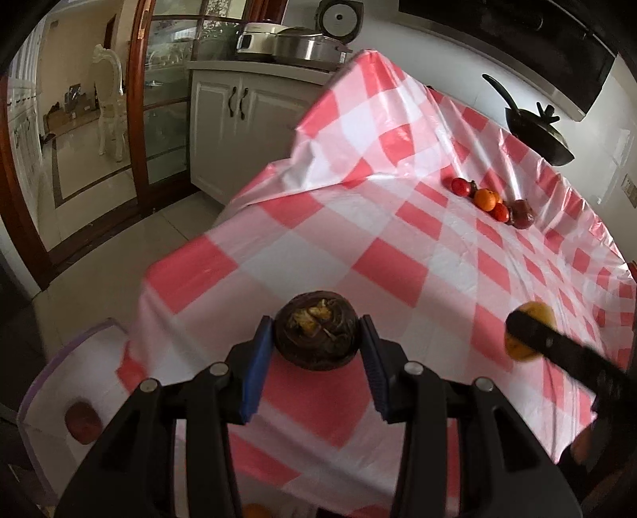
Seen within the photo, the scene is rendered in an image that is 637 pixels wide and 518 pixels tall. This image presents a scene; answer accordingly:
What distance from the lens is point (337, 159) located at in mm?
242

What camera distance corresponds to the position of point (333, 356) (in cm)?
10.1

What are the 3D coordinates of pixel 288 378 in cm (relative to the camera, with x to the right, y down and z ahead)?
(-1.5, 6.0, 11.6)

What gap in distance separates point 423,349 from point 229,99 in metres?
1.007

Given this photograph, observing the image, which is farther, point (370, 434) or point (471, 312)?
point (471, 312)

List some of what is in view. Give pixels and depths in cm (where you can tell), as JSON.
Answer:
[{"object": "dark brown round fruit", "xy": [316, 336], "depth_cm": 10.1}, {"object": "red-and-white checked tablecloth", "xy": [358, 239], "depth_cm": 21.0}, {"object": "black wok", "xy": [538, 135]}, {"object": "clear tray", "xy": [75, 359]}, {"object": "glass door", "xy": [159, 100]}, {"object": "reddish fruit", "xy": [82, 422]}]

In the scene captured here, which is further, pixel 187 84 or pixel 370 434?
pixel 187 84

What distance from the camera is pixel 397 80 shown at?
0.797 ft

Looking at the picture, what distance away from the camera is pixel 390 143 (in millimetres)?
302

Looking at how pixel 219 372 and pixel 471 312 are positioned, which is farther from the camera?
pixel 471 312

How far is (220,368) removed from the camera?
0.242ft

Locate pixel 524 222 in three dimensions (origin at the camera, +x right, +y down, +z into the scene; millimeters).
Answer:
(436, -85, 375)

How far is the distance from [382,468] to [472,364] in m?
0.103

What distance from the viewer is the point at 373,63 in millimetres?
217

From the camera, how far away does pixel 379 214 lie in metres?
0.251

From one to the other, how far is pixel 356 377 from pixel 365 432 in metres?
0.033

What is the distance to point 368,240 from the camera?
0.212 meters

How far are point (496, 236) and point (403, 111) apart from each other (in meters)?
0.244
